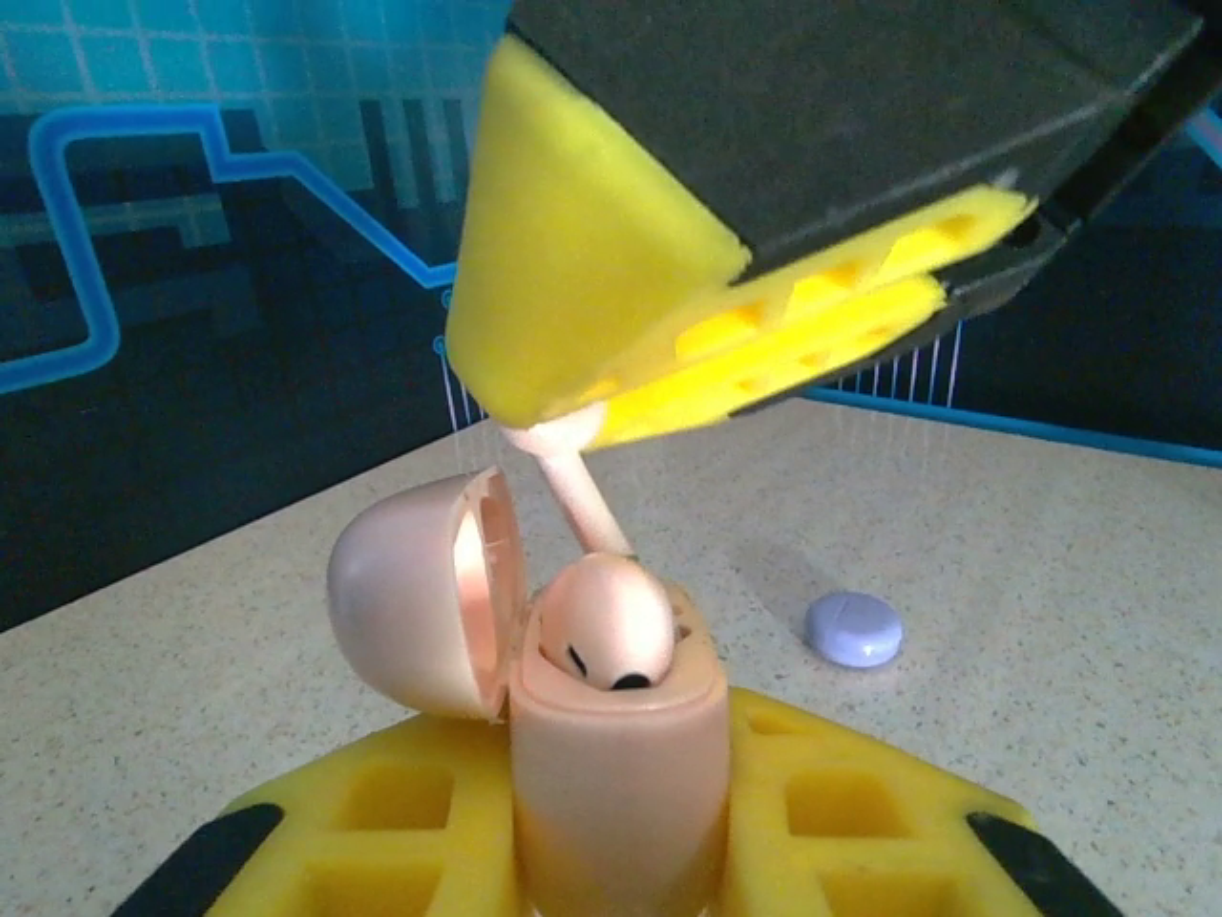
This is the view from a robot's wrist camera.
| the lilac case near <854, 627> width (real) (centimeters) | 5.0 |
| 3D distance between the lid near <411, 595> and the pink case near <621, 774> (centimeters) | 2.3 |
| closest to lens, the lilac case near <854, 627> or the lid near <411, 595> | lid |
